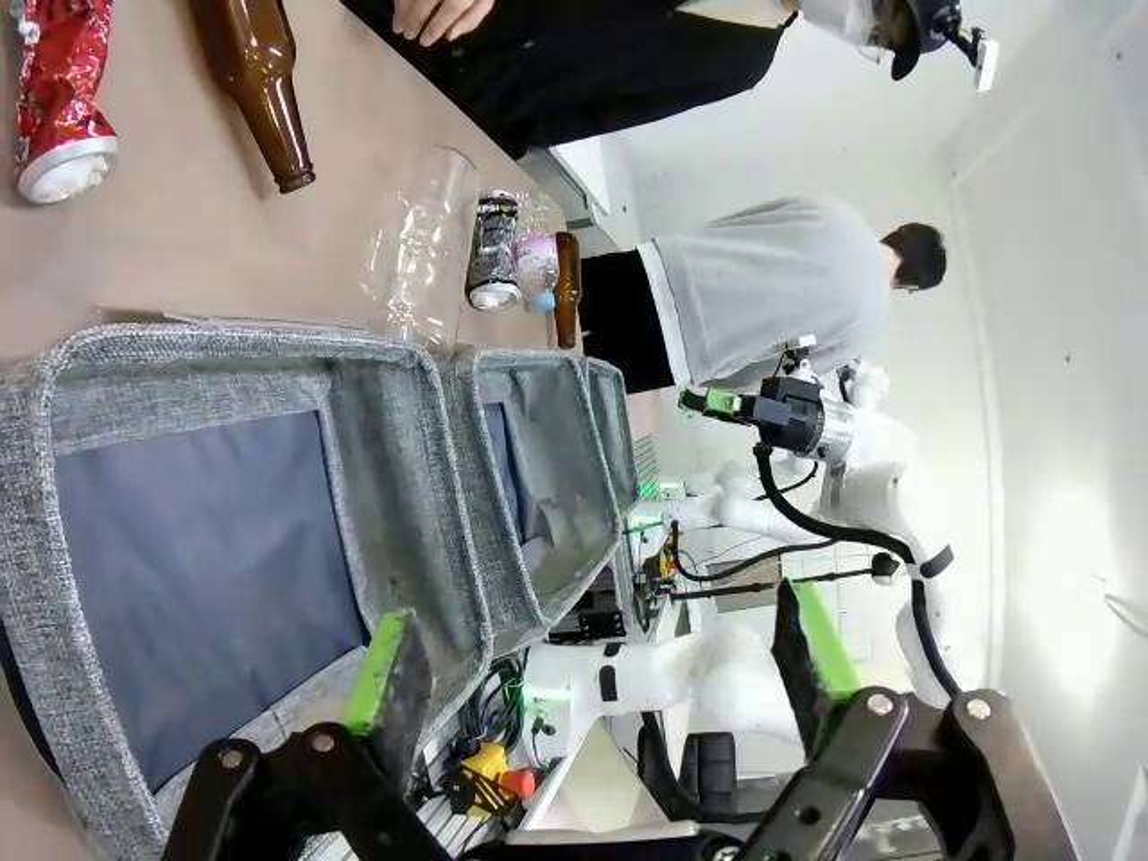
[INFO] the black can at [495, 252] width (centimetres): 4.9
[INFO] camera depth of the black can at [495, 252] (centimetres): 68.2
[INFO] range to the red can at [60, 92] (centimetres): 17.4
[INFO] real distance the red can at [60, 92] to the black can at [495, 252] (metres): 0.526
